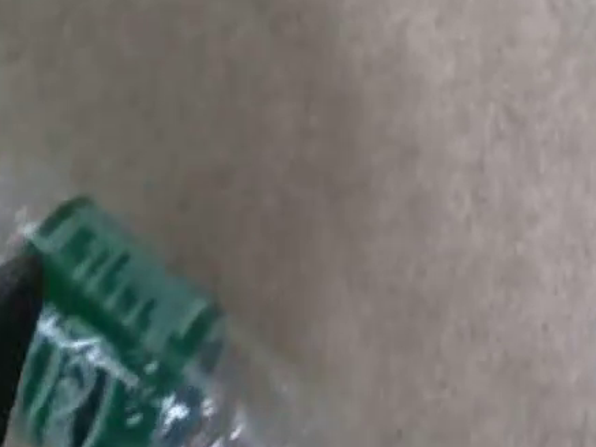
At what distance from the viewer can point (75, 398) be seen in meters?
0.196

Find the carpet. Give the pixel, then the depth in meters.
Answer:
[574, 48], 0.296 meters

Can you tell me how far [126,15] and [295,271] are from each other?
0.389 ft

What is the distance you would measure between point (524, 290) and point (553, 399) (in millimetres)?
33

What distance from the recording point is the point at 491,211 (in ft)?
0.891

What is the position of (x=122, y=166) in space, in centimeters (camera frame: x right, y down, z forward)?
(-7.3, -1.7, 27.6)

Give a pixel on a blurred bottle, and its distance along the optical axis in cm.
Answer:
[192,417], 20.8 cm

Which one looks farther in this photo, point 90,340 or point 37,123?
point 37,123

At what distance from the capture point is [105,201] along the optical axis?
0.270 metres

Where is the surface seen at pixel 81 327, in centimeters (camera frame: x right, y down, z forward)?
(-6.6, 2.4, 19.9)

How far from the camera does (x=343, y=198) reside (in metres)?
0.273

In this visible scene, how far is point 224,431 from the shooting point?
0.217 metres

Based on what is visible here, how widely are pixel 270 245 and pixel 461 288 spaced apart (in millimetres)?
75

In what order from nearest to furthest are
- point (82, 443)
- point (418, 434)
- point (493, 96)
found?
point (82, 443) < point (418, 434) < point (493, 96)

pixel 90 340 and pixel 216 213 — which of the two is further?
pixel 216 213

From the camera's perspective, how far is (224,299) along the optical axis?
25.8 cm

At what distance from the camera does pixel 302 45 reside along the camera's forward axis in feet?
0.970

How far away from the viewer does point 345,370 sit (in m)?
0.250
